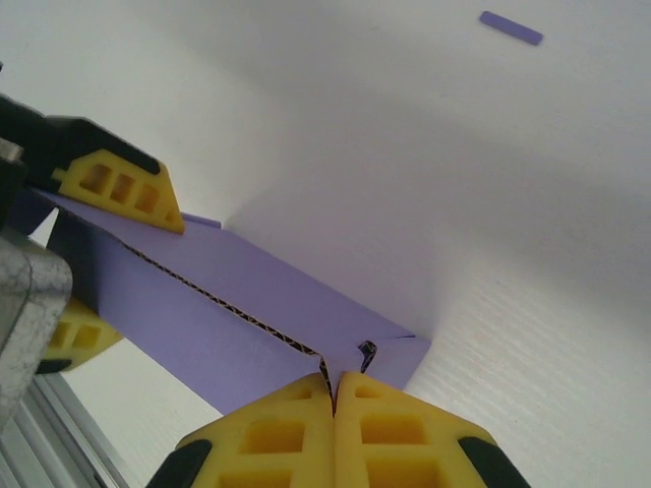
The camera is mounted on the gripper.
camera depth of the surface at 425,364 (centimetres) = 20
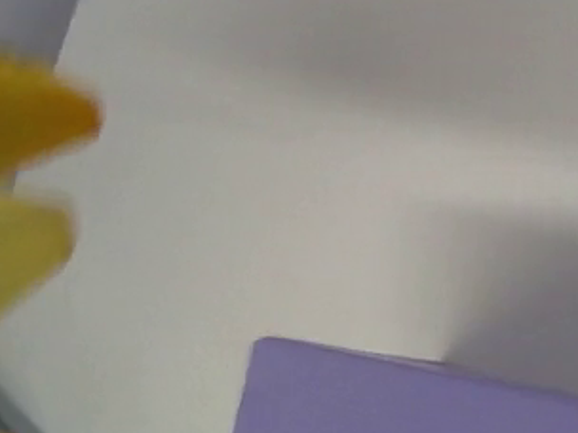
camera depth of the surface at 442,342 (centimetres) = 31
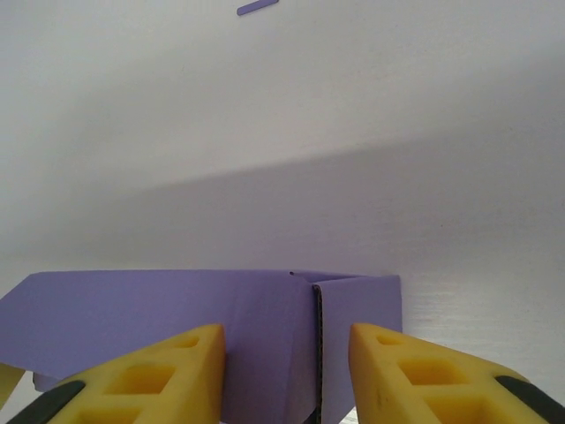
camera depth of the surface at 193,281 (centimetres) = 11
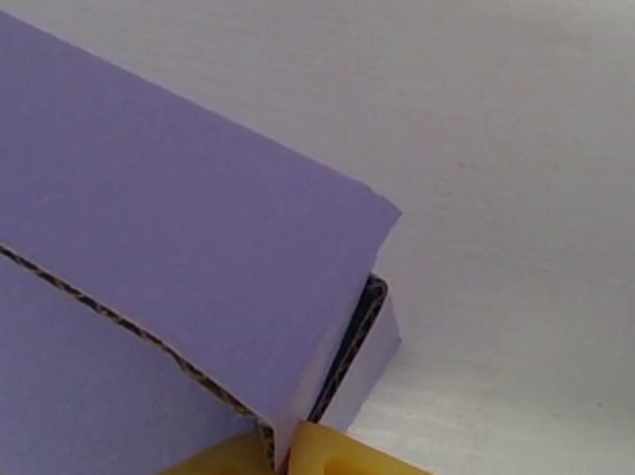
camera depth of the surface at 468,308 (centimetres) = 20
